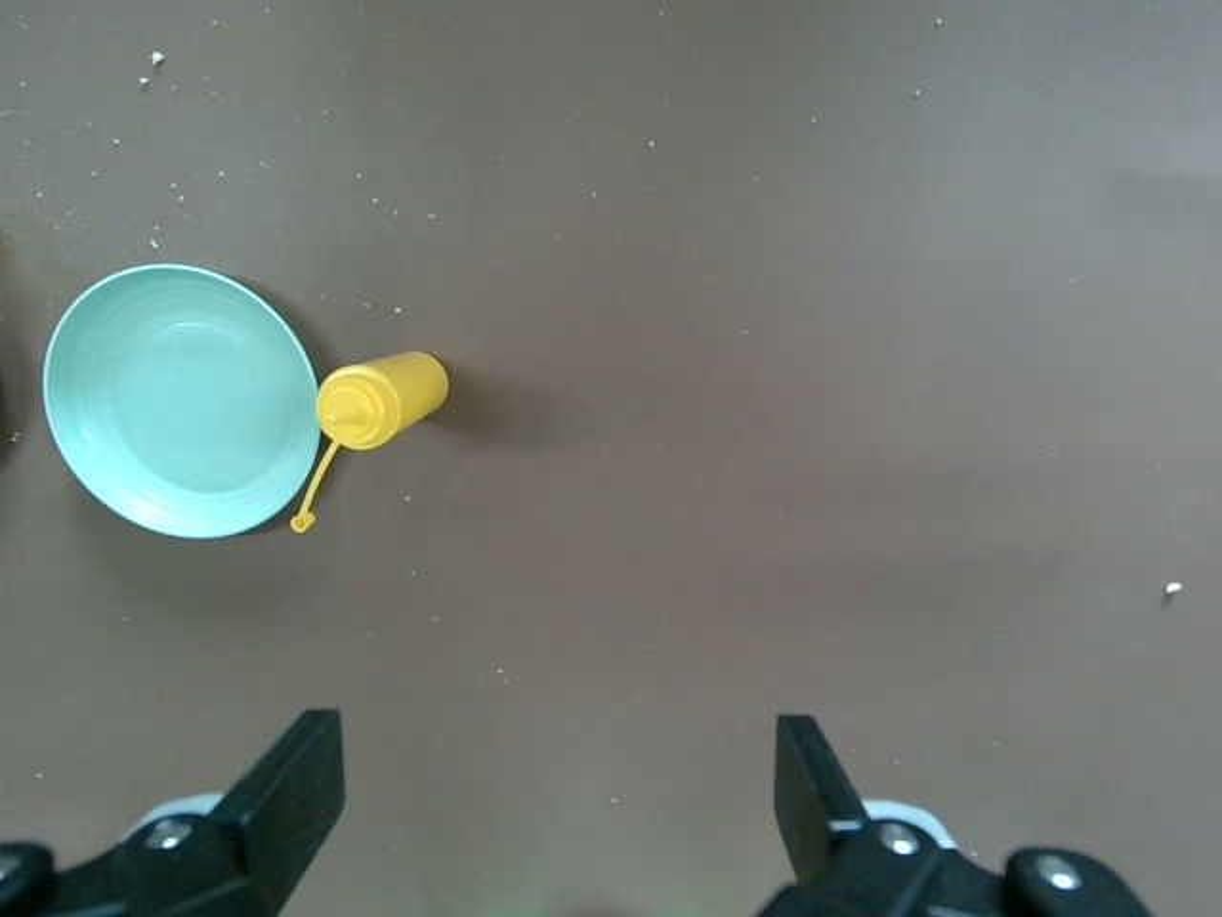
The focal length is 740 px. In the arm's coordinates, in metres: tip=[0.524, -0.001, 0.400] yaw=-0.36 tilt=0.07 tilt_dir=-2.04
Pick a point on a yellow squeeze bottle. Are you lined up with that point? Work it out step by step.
Yellow squeeze bottle: at (375, 400)
Where the gripper would land: (600, 442)
Gap right in the image ≈ -0.120 m
Gap up in the image ≈ 0.049 m
Image right, in the arm's axes = (cos(yaw), sin(yaw)) = (cos(-0.36), sin(-0.36)) = (0.936, -0.352)
Image up, in the arm's axes = (-sin(yaw), cos(yaw)) = (0.352, 0.936)
Move = gap right × image right + gap up × image up = -0.120 × (0.936, -0.352) + 0.049 × (0.352, 0.936) = (-0.095, 0.088) m
Goal = tip + move = (0.524, -0.001) + (-0.095, 0.088) = (0.429, 0.087) m
Length of the move = √((-0.095)² + 0.088²) = 0.129 m
Lined up (within 0.02 m)? 0.129 ≥ 0.02, so no
